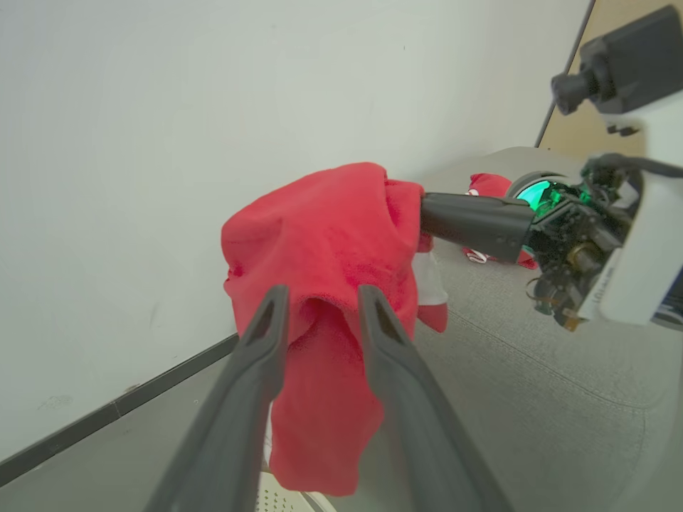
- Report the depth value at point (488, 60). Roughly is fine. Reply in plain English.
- That's 37 in.
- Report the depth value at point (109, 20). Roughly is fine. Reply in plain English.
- That's 14 in.
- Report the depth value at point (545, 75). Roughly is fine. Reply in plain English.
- That's 51 in.
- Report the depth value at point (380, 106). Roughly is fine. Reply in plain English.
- That's 29 in.
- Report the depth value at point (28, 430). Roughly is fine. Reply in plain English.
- That's 19 in.
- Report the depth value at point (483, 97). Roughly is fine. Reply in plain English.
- That's 40 in.
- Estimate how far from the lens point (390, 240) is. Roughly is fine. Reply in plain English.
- Its depth is about 6 in.
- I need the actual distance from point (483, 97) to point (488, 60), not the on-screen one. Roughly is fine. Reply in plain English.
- Best guess: 4 in.
